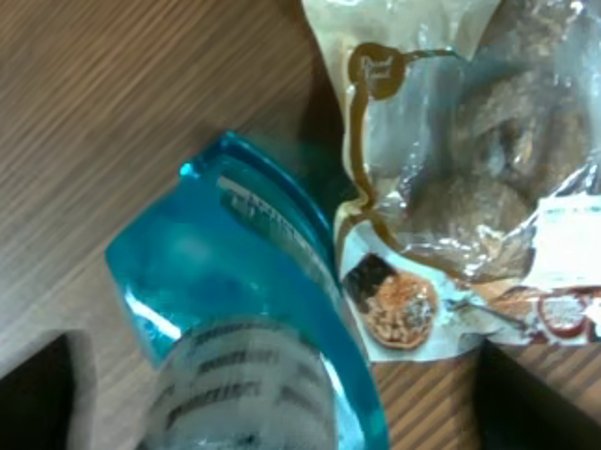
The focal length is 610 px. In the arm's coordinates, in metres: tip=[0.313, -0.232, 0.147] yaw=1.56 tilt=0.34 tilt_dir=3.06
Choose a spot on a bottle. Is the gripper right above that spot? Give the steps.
Bottle: at (218, 261)
Spot straight below the gripper: (271, 361)
Error right in the image ~ -0.010 m
Error up in the image ~ 0.008 m
Image right, in the arm's axes = (cos(yaw), sin(yaw)) = (cos(1.56), sin(1.56)) = (0.011, 1.000)
Image up, in the arm's axes = (-sin(yaw), cos(yaw)) = (-1.000, 0.011)
Move = error right * image right + error up * image up = -0.010 * (0.011, 1.000) + 0.008 * (-1.000, 0.011) = (-0.008, -0.010) m
Target = tip + move = (0.313, -0.232) + (-0.008, -0.010) = (0.305, -0.242) m
Distance to move = sqrt((-0.008)**2 + (-0.010)**2) = 0.013 m
Lined up (within 0.02 m)? 0.013 < 0.02, so yes
